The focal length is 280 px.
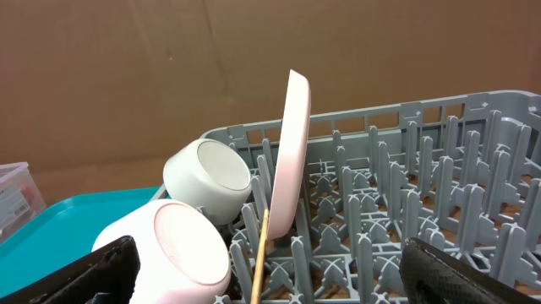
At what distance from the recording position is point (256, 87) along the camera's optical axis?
23.13 inches

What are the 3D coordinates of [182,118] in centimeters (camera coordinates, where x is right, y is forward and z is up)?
(-20.1, 64.2, 7.5)

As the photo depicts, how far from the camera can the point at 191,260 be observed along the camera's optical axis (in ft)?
0.72

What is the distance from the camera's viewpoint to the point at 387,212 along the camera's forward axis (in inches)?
13.46

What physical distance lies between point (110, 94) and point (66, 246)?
0.36 m

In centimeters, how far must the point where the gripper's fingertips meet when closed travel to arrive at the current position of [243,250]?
14.4

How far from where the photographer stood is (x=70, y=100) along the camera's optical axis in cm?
65.8

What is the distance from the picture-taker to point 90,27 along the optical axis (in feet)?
1.88

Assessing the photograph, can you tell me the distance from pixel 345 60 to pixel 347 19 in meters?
0.07

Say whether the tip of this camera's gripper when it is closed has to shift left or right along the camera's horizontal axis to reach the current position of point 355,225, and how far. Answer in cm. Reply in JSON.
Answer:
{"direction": "right", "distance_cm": 8.6}

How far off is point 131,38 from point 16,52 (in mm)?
290

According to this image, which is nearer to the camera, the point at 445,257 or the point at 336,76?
the point at 445,257

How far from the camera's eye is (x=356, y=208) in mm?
258

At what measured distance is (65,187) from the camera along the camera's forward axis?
2.164ft

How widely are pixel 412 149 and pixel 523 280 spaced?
8.82 inches

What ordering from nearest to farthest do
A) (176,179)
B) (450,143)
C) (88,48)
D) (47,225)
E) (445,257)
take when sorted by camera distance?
1. (445,257)
2. (176,179)
3. (450,143)
4. (47,225)
5. (88,48)

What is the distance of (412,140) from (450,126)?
0.184 ft

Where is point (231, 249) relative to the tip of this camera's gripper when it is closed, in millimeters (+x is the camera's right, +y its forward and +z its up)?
(-30, 128, -46)

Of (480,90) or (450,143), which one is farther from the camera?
(480,90)

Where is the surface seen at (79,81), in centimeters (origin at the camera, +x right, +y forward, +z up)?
(-43.9, 63.1, 16.1)

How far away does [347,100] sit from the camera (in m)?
0.58

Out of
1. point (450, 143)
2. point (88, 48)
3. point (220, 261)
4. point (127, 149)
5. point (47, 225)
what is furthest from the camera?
point (127, 149)

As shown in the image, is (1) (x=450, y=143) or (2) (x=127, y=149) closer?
(1) (x=450, y=143)

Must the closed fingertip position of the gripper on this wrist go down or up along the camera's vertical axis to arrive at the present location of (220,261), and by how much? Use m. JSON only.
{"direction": "down", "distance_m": 0.064}

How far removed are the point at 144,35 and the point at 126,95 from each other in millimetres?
149

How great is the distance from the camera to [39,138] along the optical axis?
28.52 inches

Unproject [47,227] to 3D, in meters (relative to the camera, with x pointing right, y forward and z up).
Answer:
(-0.395, 0.487, -0.138)
